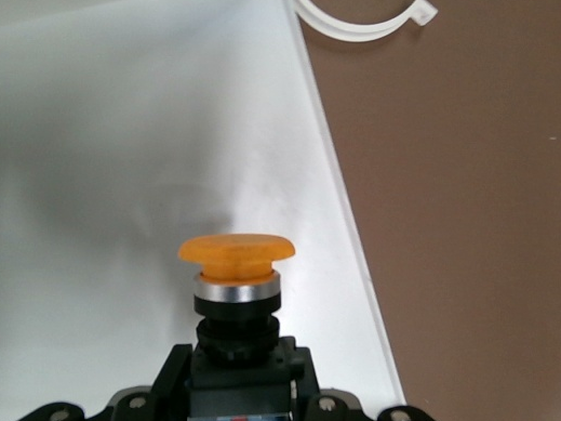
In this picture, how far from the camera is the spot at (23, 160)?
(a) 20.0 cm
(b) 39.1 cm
a

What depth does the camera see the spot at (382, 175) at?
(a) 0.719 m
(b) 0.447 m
b

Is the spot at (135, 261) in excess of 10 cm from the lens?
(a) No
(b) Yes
b

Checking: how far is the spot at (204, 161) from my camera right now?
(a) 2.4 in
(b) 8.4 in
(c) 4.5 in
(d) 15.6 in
b

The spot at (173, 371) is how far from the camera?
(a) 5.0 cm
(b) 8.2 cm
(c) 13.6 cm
c

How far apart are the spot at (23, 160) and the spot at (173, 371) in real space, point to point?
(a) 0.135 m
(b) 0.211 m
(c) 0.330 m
a

